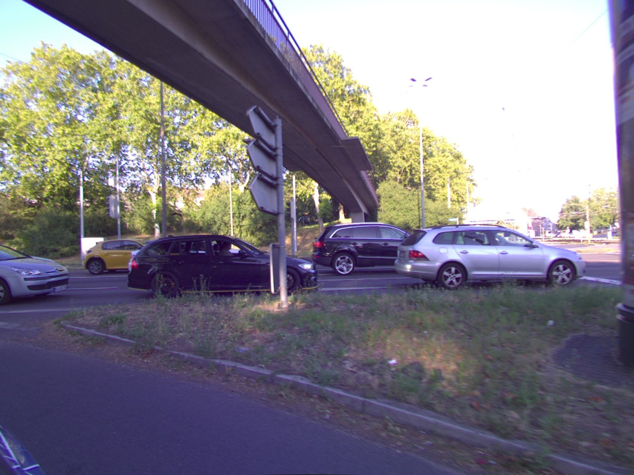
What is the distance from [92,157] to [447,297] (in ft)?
153

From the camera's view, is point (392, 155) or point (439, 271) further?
point (392, 155)

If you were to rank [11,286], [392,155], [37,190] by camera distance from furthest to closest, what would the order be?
[392,155] > [37,190] > [11,286]

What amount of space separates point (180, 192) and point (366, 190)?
25.7m

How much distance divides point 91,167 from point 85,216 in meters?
7.08

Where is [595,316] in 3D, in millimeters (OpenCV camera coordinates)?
(3890, 1078, 5565)

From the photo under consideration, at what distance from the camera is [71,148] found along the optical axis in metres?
39.3

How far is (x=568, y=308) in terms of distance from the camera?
20.1ft

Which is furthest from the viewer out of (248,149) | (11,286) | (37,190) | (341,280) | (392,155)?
(392,155)

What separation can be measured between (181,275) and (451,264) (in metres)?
6.14

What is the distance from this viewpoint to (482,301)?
269 inches

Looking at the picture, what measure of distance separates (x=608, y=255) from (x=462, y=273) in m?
16.4

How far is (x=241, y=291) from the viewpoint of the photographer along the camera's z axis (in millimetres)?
9018

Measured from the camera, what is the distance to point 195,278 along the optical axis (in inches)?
350

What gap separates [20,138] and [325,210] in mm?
32800

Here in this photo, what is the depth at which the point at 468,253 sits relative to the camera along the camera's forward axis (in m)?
9.13

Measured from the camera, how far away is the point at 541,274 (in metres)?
9.20

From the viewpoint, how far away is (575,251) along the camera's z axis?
30.5ft

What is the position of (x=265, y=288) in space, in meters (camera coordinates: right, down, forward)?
(-1.06, 1.03, 8.15)

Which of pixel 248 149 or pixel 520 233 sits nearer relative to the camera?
pixel 248 149

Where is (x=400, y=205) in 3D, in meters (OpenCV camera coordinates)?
(10.20, -3.86, 48.70)

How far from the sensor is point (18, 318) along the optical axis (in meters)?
7.13

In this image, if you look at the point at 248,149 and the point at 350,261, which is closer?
the point at 248,149
